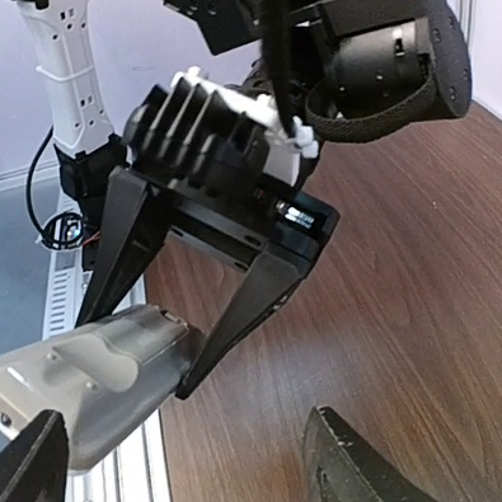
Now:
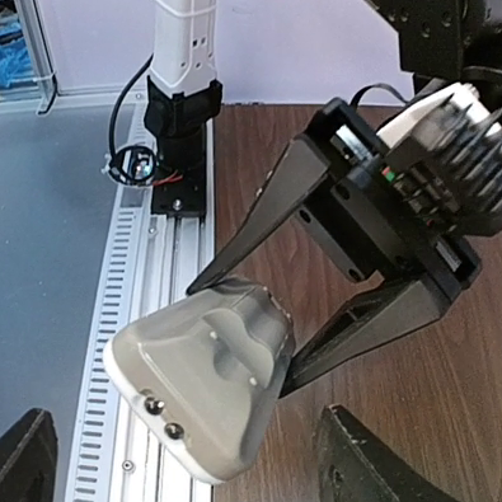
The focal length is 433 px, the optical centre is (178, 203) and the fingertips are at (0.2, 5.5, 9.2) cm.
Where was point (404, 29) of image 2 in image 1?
[199, 17]
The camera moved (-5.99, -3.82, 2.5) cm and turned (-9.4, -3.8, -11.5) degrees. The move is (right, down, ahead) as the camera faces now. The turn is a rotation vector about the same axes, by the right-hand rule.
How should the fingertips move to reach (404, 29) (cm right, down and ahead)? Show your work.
In image 1: (199, 17)
Lens distortion: too large to triangulate
Depth ≈ 17.7 cm
Right of the camera ≈ 10.9 cm
Down from the camera ≈ -8.4 cm
From the fingertips = (right, down, depth) - fingertips = (10.9, -8.4, 17.7) - (0.2, 5.5, 9.2) = (10.7, -13.9, 8.5) cm
Is that point where the fingertips would close? no
